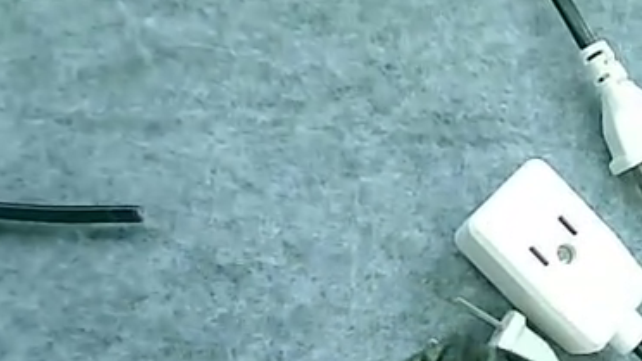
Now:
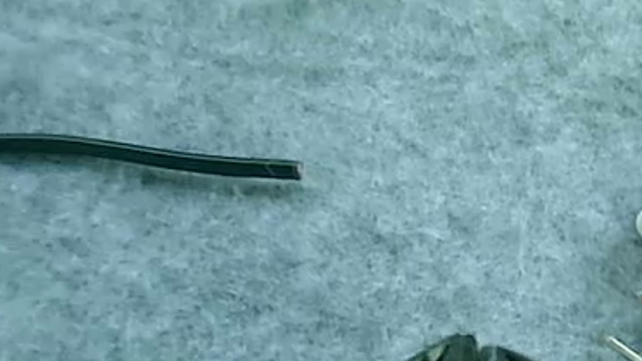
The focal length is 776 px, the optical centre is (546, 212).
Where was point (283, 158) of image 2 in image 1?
[125, 203]
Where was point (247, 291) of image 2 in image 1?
[96, 325]
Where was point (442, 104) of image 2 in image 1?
[275, 145]
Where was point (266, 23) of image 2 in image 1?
[104, 82]
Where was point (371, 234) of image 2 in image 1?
[212, 265]
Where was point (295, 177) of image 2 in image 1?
[137, 219]
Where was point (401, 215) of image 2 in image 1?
[239, 246]
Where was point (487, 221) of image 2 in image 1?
[320, 246]
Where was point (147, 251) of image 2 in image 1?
out of view
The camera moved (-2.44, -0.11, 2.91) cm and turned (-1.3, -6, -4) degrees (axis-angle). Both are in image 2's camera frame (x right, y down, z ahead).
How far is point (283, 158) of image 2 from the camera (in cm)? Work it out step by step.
Same point in image 1: (125, 203)
Lens distortion: small
Without the rotation = (125, 203) rotated by (1.3, 6, 4) degrees = (227, 161)
Disparity in x = 227 - 283 = -56 px
Pixels from centre = 227 - 546 = -319 px
Depth = (focal length · move right - pixels from centre · move ahead) / disparity = (776 · (-2.44) - (-319) · 2.91) / (-56) = (-1893.44 - (-928.29)) / (-56) = -965.15 / (-56) = 17.2 cm
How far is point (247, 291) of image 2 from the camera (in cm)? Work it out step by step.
Same point in image 1: (96, 325)
Lens distortion: small
Without the rotation = (96, 325) rotated by (1.3, 6, 4) degrees = (194, 274)
Disparity in x = 194 - 247 = -53 px
Pixels from centre = 194 - 546 = -352 px
Depth = (focal length · move right - pixels from centre · move ahead) / disparity = (776 · (-2.44) - (-352) · 2.91) / (-53) = (-1893.44 - (-1024.32)) / (-53) = -869.12 / (-53) = 16.4 cm
